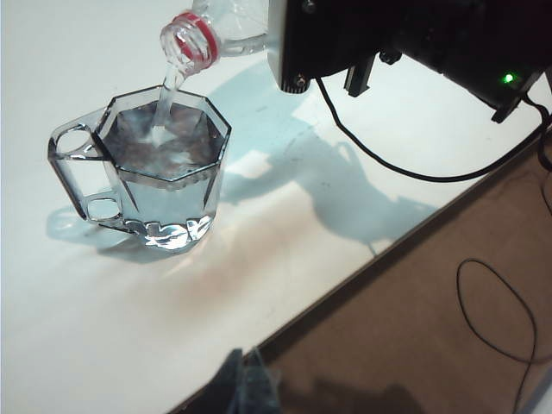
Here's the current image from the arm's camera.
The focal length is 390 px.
How much approach distance remains between the fingertips and the mug at (159, 177)? (in centimetres) No need to be exact.
Answer: Around 14 cm to go.
For the next grasp on the mug at (159, 177), shift left or shift right?
Answer: That's left.
For alignment with the stream at (170, 90), how should the TCP move across and up or down in its own frame? (in centimetres) No need to be exact.
Answer: Move the gripper 7 cm left and 2 cm up.
